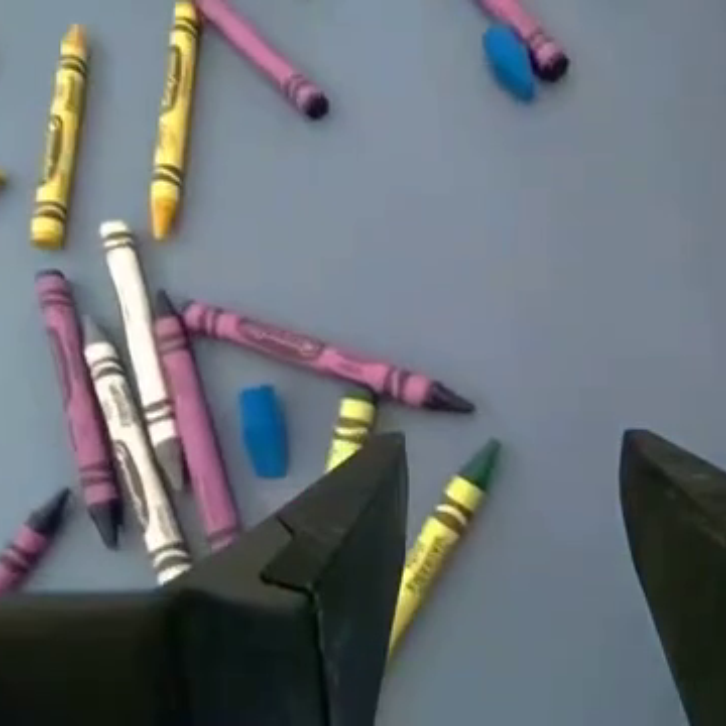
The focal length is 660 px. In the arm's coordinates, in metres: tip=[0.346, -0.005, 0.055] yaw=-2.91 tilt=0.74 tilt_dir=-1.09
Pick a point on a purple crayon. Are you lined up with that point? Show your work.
Purple crayon: pixel (321, 357)
Going straight down, the gripper lands at: (547, 516)
Offset right in the picture ≈ -0.061 m
Offset up in the picture ≈ 0.044 m
Picture right, in the arm's axes = (cos(yaw), sin(yaw)) = (cos(-2.91), sin(-2.91)) = (-0.973, -0.230)
Picture up, in the arm's axes = (-sin(yaw), cos(yaw)) = (0.230, -0.973)
Move = offset right × picture right + offset up × picture up = -0.061 × (-0.973, -0.230) + 0.044 × (0.230, -0.973) = (0.069, -0.029) m
Goal = tip + move = (0.346, -0.005) + (0.069, -0.029) = (0.415, -0.034) m
Length of the move = √(0.069² + (-0.029)²) = 0.075 m
Lined up (within 0.02 m)? 0.075 ≥ 0.02, so no
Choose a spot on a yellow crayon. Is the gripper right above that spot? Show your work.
Yellow crayon: pixel (438, 529)
Going straight down, the gripper lands at: (547, 516)
Offset right in the picture ≈ -0.027 m
Offset up in the picture ≈ -0.003 m
Picture right, in the arm's axes = (cos(yaw), sin(yaw)) = (cos(-2.91), sin(-2.91)) = (-0.973, -0.230)
Picture up, in the arm's axes = (-sin(yaw), cos(yaw)) = (0.230, -0.973)
Move = offset right × picture right + offset up × picture up = -0.027 × (-0.973, -0.230) + (-0.003) × (0.230, -0.973) = (0.026, 0.009) m
Goal = tip + move = (0.346, -0.005) + (0.026, 0.009) = (0.372, 0.004) m
Length of the move = √(0.026² + 0.009²) = 0.028 m
Lined up (within 0.02 m)? 0.028 ≥ 0.02, so no
